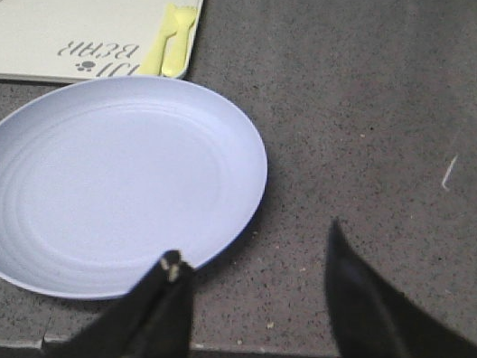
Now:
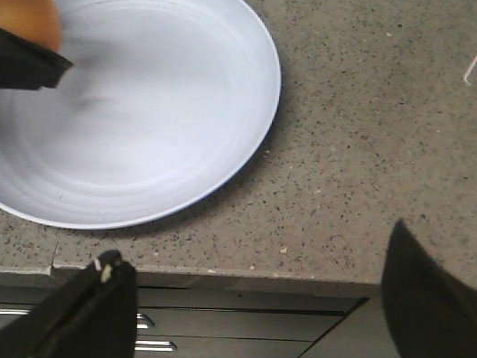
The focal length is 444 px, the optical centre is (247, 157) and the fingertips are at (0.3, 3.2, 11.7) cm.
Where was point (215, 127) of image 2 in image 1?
[206, 211]
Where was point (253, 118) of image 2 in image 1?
[241, 203]
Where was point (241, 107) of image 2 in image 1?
[231, 193]
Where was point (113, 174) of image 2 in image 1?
[108, 252]
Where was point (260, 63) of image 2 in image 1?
[249, 156]
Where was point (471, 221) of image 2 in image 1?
[448, 298]
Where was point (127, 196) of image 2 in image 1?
[120, 272]
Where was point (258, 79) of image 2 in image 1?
[247, 169]
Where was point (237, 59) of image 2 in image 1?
[228, 153]
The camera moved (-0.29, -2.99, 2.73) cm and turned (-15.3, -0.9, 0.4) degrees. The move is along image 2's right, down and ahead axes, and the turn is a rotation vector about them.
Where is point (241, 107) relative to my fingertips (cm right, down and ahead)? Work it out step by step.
In image 1: (231, 193)
Lens distortion: small
Without the rotation = (231, 193) rotated by (15.3, 0.9, -0.4) degrees = (238, 73)
Parallax in y = 73 - 107 = -34 px
Pixels from centre = 73 - 157 = -84 px
Depth = (focal length * move down - pixels from centre * move ahead) / parallax = (444 * (-2.99) - (-84) * 2.73) / (-34) = (-1327.56 - (-229.32)) / (-34) = -1098.24 / (-34) = 32.3 cm
Right of the camera = (x - centre x) * depth / focal length = (241 - 247) * 32.3 / 444 = -0.4 cm
Down from the camera = (y - centre y) * depth / focal length = (107 - 157) * 32.3 / 444 = -3.6 cm
From the fingertips = (right, down, depth) - fingertips = (-0.4, -3.6, 32.3) - (0.3, 3.2, 11.7) = (-0.7, -6.8, 20.6) cm
Between the fingers? no
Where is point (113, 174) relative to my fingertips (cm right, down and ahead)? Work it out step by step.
In image 1: (108, 252)
Lens distortion: small
Without the rotation = (108, 252) rotated by (15.3, 0.9, -0.4) degrees = (119, 133)
Parallax in y = 133 - 174 = -41 px
Pixels from centre = 133 - 157 = -24 px
Depth = (focal length * move down - pixels from centre * move ahead) / parallax = (444 * (-2.99) - (-24) * 2.73) / (-41) = (-1327.56 - (-65.52)) / (-41) = -1262.04 / (-41) = 30.8 cm
Right of the camera = (x - centre x) * depth / focal length = (113 - 247) * 30.8 / 444 = -9.3 cm
Down from the camera = (y - centre y) * depth / focal length = (174 - 157) * 30.8 / 444 = 1.2 cm
From the fingertips = (right, down, depth) - fingertips = (-9.3, 1.2, 30.8) - (0.3, 3.2, 11.7) = (-9.6, -2.0, 19.1) cm
Between the fingers? no
